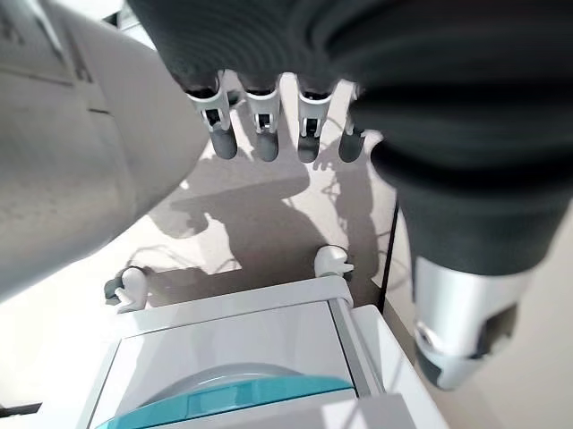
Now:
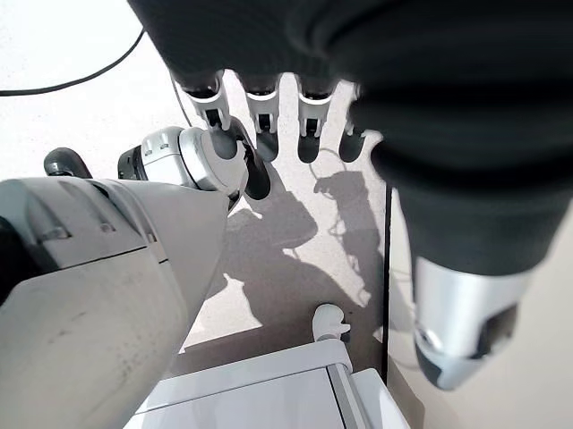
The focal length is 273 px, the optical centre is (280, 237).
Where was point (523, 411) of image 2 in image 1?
[529, 342]
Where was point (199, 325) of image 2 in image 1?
[200, 259]
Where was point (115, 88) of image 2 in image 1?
out of view
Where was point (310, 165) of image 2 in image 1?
hidden
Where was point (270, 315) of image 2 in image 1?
[273, 253]
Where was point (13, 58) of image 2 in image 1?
out of view
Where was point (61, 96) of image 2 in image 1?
out of view
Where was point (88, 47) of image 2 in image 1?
out of view
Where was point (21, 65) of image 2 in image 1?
out of view
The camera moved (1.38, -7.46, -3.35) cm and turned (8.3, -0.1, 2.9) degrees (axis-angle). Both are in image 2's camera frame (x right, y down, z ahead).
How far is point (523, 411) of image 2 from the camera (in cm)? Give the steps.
Same point in image 1: (529, 342)
Lens distortion: small
Corrected for the turn = (529, 342) rotated by (-8.3, 0.1, -2.9) degrees = (553, 377)
Disparity in y = 377 - 411 = -34 px
Pixels from centre = 377 - 237 = 140 px
Depth = (focal length * move down - pixels from centre * move ahead) / disparity = (273 * (-7.46) - 140 * (-3.35)) / (-34) = (-2036.58 - (-469)) / (-34) = -1567.58 / (-34) = 46.1 cm
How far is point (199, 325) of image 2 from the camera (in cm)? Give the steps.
Same point in image 1: (200, 259)
Lens distortion: small
Corrected for the turn = (200, 259) rotated by (-8.3, 0.1, -2.9) degrees = (201, 304)
Disparity in y = 304 - 325 = -21 px
Pixels from centre = 304 - 237 = 67 px
Depth = (focal length * move down - pixels from centre * move ahead) / disparity = (273 * (-7.46) - 67 * (-3.35)) / (-21) = (-2036.58 - (-224.45)) / (-21) = -1812.13 / (-21) = 86.3 cm
